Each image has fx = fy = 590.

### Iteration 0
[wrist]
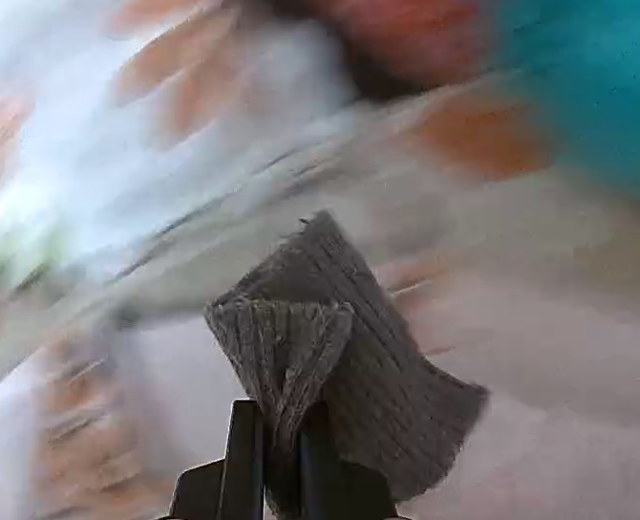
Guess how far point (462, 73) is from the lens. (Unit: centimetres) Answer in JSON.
{"value_cm": 46.9}

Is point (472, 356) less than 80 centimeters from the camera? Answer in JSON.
{"value": true}

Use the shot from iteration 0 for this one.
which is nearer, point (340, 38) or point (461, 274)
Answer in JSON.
{"value": "point (461, 274)"}

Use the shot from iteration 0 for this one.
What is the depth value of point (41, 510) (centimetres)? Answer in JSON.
{"value_cm": 34.0}


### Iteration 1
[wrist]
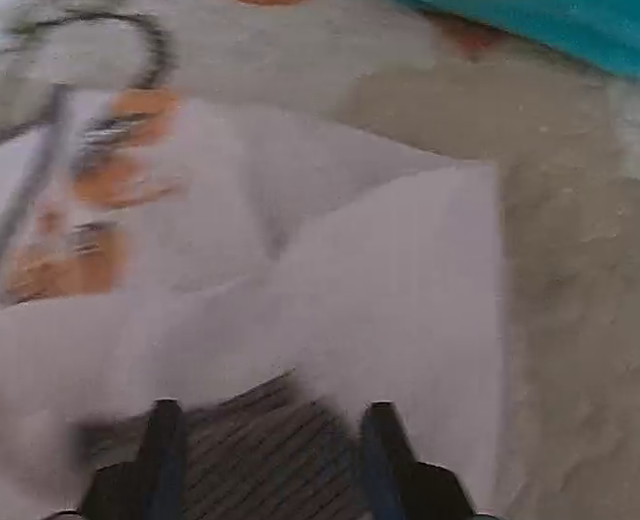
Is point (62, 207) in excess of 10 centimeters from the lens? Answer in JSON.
{"value": true}


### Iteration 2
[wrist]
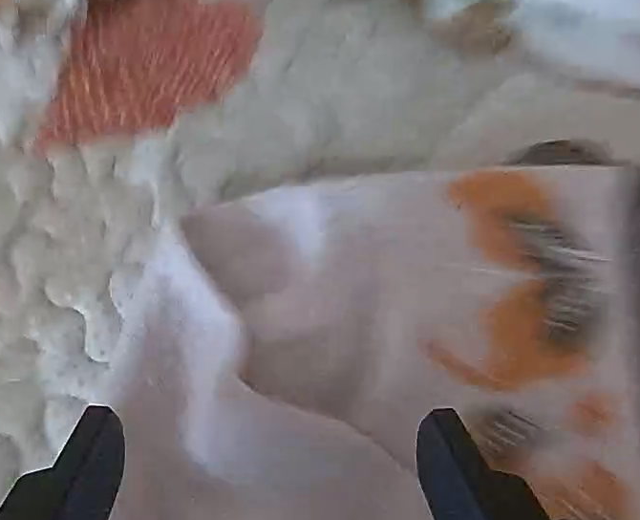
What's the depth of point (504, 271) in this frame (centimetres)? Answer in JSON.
{"value_cm": 16.8}

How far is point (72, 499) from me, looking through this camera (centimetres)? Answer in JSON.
{"value_cm": 8.3}

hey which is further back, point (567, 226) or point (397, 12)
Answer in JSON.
{"value": "point (397, 12)"}

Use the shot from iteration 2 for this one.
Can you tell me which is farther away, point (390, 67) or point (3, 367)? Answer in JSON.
{"value": "point (390, 67)"}


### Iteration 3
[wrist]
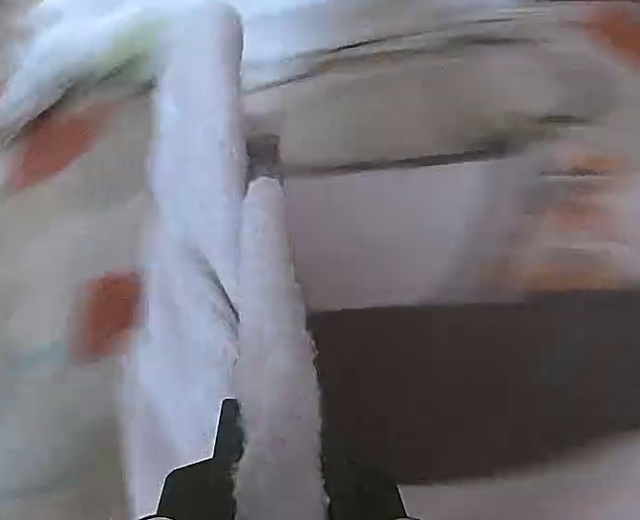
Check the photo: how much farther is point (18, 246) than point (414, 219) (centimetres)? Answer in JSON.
{"value_cm": 6.6}


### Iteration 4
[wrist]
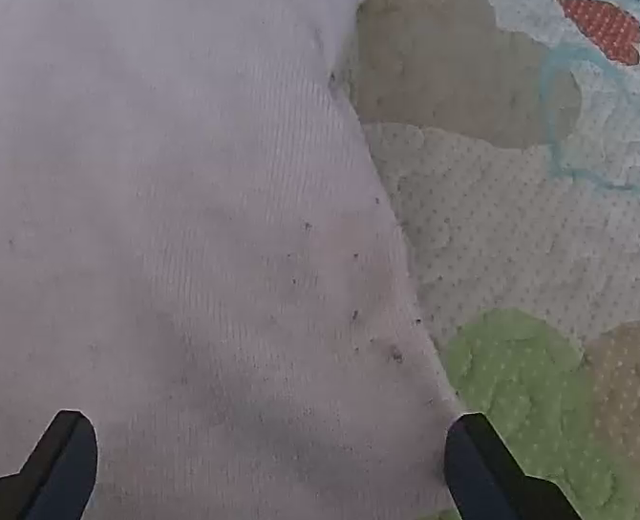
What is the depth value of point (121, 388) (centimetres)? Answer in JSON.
{"value_cm": 12.8}

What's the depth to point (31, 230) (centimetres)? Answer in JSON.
{"value_cm": 14.1}

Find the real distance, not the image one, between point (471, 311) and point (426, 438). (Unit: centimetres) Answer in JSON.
{"value_cm": 7.3}

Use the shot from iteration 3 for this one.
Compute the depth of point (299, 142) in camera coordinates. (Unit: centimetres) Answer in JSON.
{"value_cm": 36.2}

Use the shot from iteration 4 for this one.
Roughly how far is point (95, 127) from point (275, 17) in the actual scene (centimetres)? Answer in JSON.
{"value_cm": 7.1}

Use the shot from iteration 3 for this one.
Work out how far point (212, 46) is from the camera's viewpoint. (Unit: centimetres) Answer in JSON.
{"value_cm": 16.7}

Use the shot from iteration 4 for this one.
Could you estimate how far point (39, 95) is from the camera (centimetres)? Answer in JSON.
{"value_cm": 16.1}

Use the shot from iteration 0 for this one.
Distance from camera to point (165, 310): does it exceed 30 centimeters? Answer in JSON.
{"value": true}

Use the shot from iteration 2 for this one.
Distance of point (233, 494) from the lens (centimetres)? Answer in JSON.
{"value_cm": 15.3}

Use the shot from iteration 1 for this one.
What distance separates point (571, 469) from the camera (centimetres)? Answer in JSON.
{"value_cm": 15.9}

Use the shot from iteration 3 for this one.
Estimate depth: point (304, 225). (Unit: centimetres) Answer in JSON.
{"value_cm": 32.0}

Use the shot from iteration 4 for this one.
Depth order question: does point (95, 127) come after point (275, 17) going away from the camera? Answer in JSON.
{"value": false}

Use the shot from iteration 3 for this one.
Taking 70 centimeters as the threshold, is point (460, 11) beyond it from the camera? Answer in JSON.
{"value": false}

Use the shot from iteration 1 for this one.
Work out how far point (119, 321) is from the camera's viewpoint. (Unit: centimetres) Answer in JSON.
{"value_cm": 17.6}

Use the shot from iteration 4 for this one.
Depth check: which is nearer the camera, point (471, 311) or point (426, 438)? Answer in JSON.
{"value": "point (426, 438)"}

